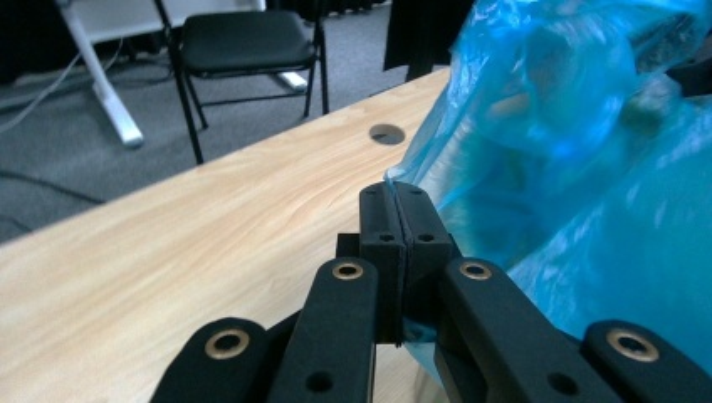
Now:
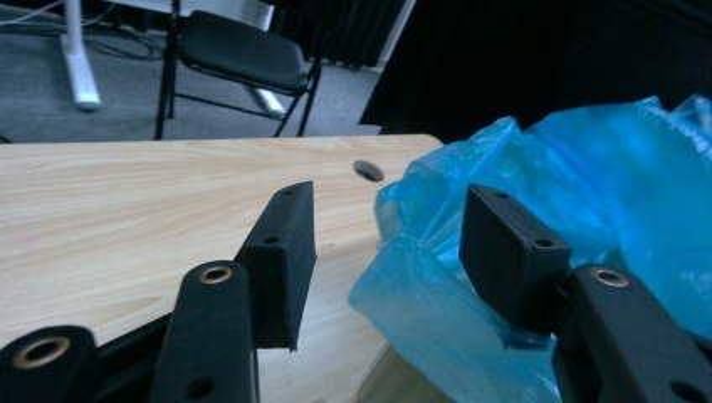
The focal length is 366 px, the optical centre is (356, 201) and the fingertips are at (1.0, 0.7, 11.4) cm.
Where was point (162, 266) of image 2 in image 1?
[198, 305]
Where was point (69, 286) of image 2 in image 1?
[124, 348]
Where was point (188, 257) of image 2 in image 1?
[221, 289]
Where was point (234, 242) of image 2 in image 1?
[262, 259]
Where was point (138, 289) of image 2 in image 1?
[182, 335]
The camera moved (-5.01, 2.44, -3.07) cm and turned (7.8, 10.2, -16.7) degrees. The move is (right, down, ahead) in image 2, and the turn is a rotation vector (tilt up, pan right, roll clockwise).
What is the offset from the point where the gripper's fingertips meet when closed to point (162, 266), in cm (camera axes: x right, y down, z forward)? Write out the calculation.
In image 1: (198, 305)
Lens distortion: small
Corrected for the turn = (198, 305) rotated by (-7.8, -10.2, 16.7) degrees = (69, 306)
Parallax in x = 69 - 162 = -93 px
Pixels from centre = 69 - 356 = -287 px
Depth = (focal length · move right - pixels from centre · move ahead) / parallax = (366 · (-5.01) - (-287) · (-3.07)) / (-93) = (-1833.66 - 881.09) / (-93) = -2714.75 / (-93) = 29.2 cm
Right of the camera = (x - centre x) · depth / focal length = (162 - 356) · 29.2 / 366 = -15.5 cm
Down from the camera = (y - centre y) · depth / focal length = (266 - 201) · 29.2 / 366 = 5.2 cm
Offset = (right, down, depth) - fingertips = (-15.5, 5.2, 29.2) - (1.0, 0.7, 11.4) = (-16.5, 4.5, 17.8) cm
Is that point where the fingertips would close? no
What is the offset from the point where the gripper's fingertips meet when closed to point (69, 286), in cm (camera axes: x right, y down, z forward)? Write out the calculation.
In image 1: (124, 348)
Lens distortion: small
Corrected for the turn = (124, 348) rotated by (-7.8, -10.2, 16.7) degrees = (-49, 336)
Parallax in x = -49 - 69 = -118 px
Pixels from centre = -49 - 356 = -405 px
Depth = (focal length · move right - pixels from centre · move ahead) / parallax = (366 · (-5.01) - (-405) · (-3.07)) / (-118) = (-1833.66 - 1243.35) / (-118) = -3077.01 / (-118) = 26.1 cm
Right of the camera ≈ -20.7 cm
Down from the camera ≈ 6.1 cm
Offset = (right, down, depth) - fingertips = (-20.7, 6.1, 26.1) - (1.0, 0.7, 11.4) = (-21.7, 5.4, 14.7) cm
Is that point where the fingertips would close? no
